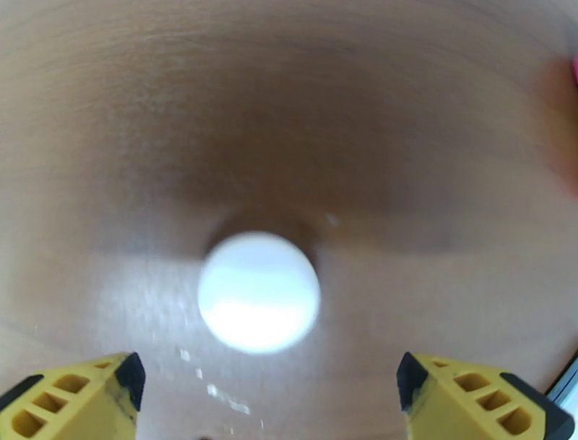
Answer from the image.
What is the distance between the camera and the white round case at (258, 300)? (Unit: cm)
11.3 centimeters

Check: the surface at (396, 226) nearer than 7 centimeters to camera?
no

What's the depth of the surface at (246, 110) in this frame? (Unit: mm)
113 millimeters

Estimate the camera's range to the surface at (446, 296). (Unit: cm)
13.7 centimeters

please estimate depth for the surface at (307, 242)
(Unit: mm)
128 millimeters

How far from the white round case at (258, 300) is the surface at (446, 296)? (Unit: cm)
9.9 centimeters

